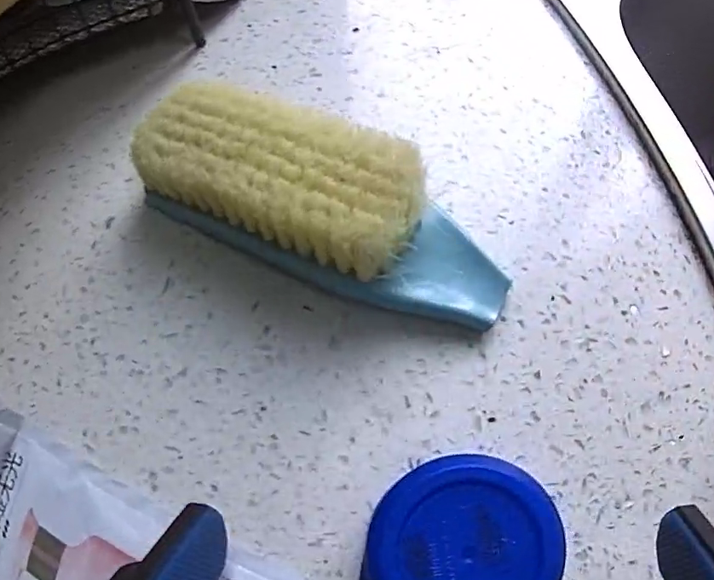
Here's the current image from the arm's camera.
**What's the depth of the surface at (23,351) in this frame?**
14.1 centimetres

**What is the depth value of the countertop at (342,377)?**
13.2 centimetres

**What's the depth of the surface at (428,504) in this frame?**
10.1 centimetres

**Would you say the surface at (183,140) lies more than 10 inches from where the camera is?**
No

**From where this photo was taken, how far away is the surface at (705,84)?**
31.2 centimetres

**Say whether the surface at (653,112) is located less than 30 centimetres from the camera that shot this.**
Yes

